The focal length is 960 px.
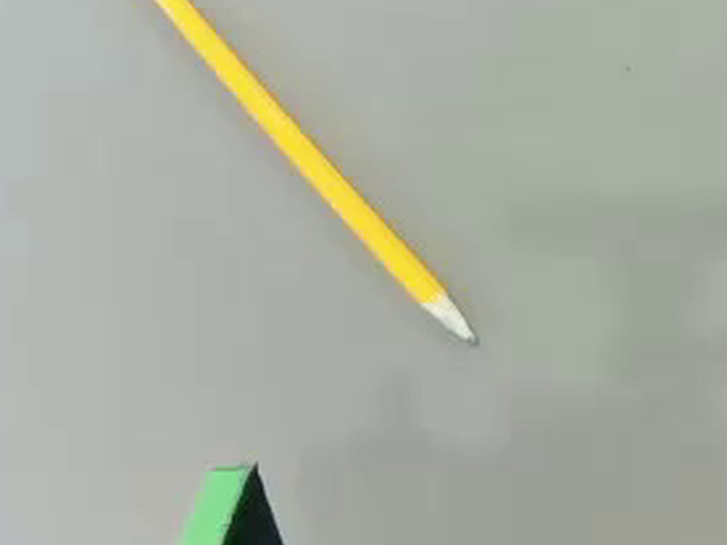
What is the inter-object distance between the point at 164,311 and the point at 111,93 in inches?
2.78

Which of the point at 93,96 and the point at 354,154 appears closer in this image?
the point at 354,154

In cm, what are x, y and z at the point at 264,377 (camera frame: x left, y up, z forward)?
(2.9, -3.0, 27.3)

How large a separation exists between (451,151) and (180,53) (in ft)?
0.300

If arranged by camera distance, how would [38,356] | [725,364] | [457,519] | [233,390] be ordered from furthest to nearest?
[38,356] > [233,390] > [457,519] > [725,364]

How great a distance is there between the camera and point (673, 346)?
0.238 metres

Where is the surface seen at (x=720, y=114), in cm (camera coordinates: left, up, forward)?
(-9.3, 4.1, 23.4)

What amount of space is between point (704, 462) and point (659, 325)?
0.038 meters

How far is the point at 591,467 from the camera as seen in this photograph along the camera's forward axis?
24.4 cm

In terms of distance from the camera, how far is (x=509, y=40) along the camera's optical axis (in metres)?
0.253

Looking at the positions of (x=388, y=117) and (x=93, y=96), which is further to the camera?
(x=93, y=96)

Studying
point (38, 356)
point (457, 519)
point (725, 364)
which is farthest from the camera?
point (38, 356)

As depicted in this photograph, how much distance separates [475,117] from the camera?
0.837ft

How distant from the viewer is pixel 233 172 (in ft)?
0.910

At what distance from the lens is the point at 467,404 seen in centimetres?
25.4

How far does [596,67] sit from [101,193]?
0.155m

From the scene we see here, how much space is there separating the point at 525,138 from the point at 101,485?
168mm

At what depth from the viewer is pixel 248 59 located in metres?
0.278

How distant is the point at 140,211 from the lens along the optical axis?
0.942 ft

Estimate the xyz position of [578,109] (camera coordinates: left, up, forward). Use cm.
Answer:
(-5.7, 4.3, 24.6)

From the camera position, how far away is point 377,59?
26.4cm

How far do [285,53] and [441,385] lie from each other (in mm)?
105

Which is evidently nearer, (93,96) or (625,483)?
(625,483)
